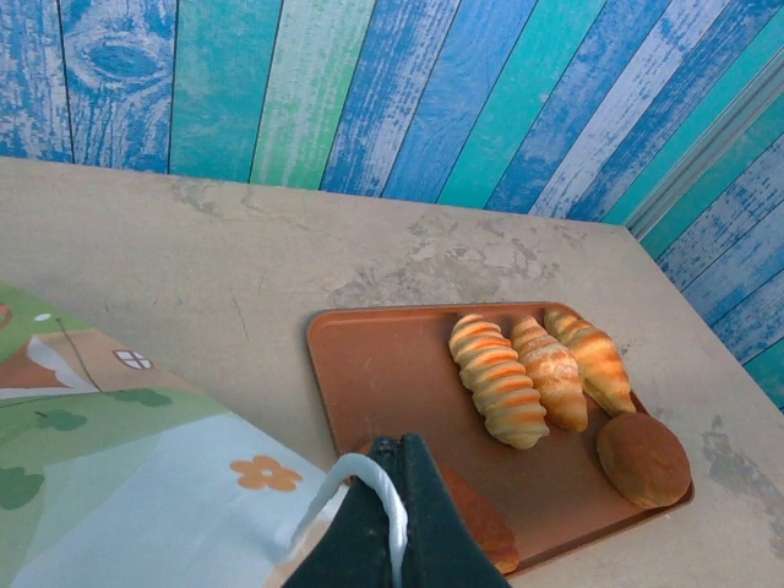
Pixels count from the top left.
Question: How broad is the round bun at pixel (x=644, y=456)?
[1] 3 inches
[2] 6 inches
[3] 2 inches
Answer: [1] 3 inches

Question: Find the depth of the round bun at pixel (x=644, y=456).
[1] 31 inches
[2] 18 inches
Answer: [2] 18 inches

